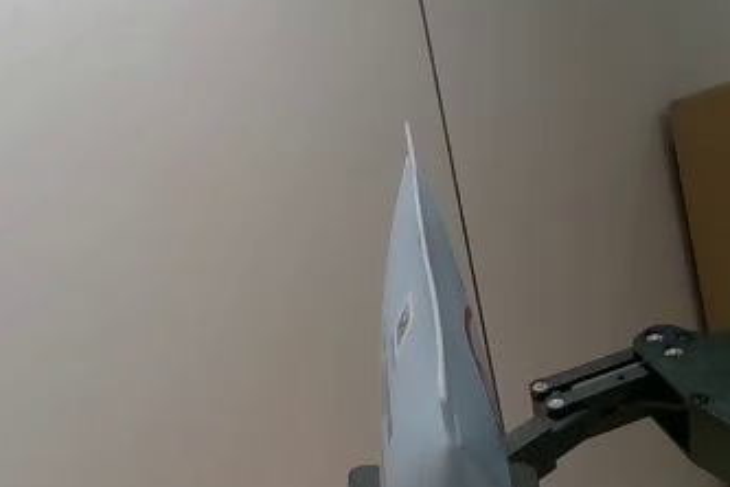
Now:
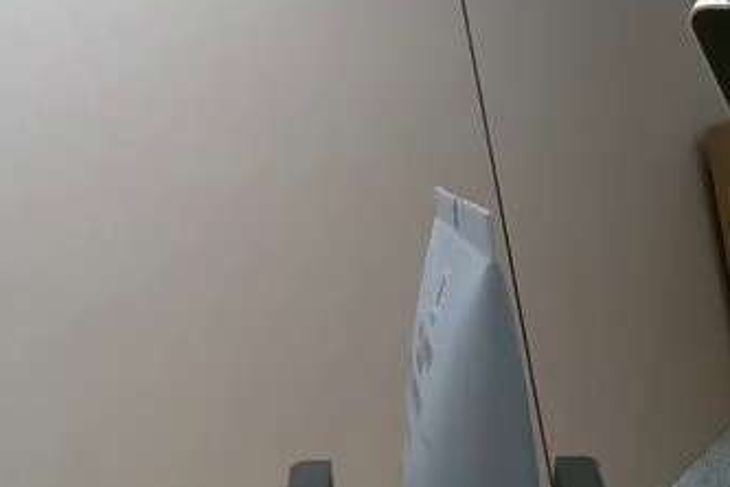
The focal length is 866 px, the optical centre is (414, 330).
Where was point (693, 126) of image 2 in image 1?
[657, 102]
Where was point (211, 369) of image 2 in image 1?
[154, 337]
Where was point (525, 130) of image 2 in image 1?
[481, 104]
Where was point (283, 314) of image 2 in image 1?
[229, 284]
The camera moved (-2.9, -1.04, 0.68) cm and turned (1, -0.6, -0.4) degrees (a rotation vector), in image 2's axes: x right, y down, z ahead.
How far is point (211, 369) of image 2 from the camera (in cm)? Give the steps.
In image 1: (154, 337)
Lens distortion: small
Without the rotation = (154, 337) rotated by (-1, 0.6, 0.4) degrees = (164, 350)
Parallax in x = 164 − 211 = -47 px
Pixels from centre = 164 − 414 = -250 px
Depth = (focal length × move right − pixels from centre × move ahead) / parallax = (866 × (-2.9) − (-250) × 0.68) / (-47) = (-2511.4 − (-170)) / (-47) = -2341.4 / (-47) = 49.8 cm
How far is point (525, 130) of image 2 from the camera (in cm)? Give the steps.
In image 1: (481, 104)
Lens distortion: small
Without the rotation = (481, 104) rotated by (-1, 0.6, 0.4) degrees = (491, 120)
Parallax in x = 491 − 525 = -34 px
Pixels from centre = 491 − 414 = 77 px
Depth = (focal length × move right − pixels from centre × move ahead) / parallax = (866 × (-2.9) − 77 × 0.68) / (-34) = (-2511.4 − 52.36) / (-34) = -2563.76 / (-34) = 75.4 cm
